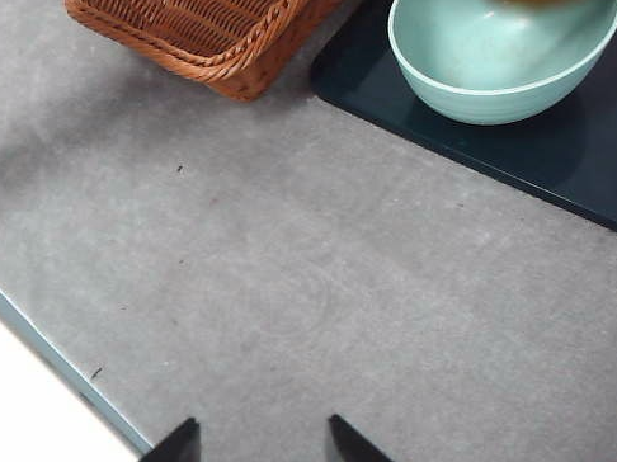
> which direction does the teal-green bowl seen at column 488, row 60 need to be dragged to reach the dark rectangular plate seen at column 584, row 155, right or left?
Right.
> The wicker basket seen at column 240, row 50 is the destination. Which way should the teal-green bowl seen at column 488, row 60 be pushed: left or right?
Left.
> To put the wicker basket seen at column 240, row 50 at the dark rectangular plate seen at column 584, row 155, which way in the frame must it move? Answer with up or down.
Down.
